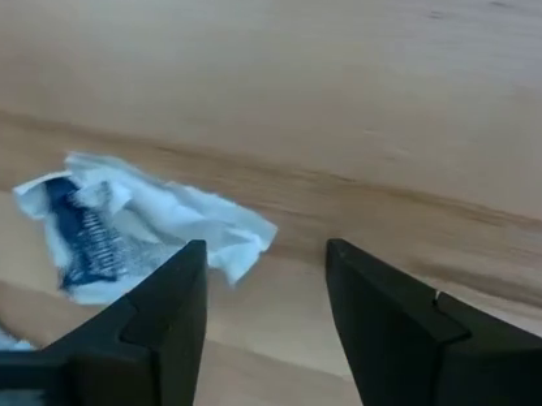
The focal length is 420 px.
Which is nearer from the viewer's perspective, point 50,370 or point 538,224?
point 50,370

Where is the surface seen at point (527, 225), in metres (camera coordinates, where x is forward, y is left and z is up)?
(0.107, -0.061, -0.005)

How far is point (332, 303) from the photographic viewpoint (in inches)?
4.13

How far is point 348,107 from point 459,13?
0.030m

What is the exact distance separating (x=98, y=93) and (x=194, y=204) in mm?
38

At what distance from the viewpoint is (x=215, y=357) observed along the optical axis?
0.131m

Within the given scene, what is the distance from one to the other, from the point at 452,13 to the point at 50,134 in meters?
0.103

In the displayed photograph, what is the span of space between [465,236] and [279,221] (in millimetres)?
46

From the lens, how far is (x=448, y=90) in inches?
3.83

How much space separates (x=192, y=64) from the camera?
0.329ft

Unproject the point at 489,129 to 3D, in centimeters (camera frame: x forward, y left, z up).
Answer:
(10.0, -4.9, 1.7)

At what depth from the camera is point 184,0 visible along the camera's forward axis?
0.095m

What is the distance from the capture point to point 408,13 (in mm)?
92

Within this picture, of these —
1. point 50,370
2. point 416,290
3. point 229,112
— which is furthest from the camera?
point 229,112

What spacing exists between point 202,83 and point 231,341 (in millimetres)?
76

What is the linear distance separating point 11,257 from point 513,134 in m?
0.142

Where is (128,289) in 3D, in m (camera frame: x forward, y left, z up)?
(0.118, 0.040, -0.024)

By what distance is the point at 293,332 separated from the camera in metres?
0.124

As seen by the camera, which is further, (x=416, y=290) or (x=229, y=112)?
(x=229, y=112)

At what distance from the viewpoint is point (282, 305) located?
122 mm

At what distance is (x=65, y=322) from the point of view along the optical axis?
0.132m

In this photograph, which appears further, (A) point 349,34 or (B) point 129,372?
(A) point 349,34

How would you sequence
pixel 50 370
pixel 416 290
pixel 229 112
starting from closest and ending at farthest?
1. pixel 50 370
2. pixel 416 290
3. pixel 229 112
